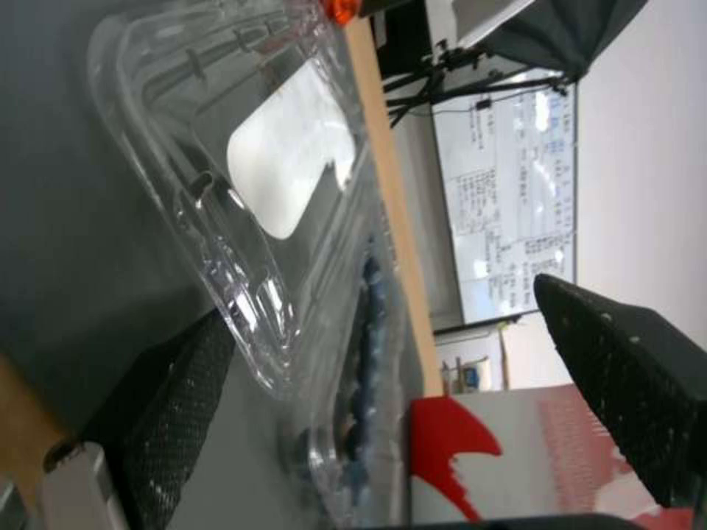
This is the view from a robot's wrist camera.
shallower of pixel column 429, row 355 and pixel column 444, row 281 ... pixel column 429, row 355
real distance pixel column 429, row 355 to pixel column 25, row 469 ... 27 inches
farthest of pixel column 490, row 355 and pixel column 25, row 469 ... pixel column 490, row 355
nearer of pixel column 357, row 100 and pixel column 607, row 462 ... pixel column 607, row 462
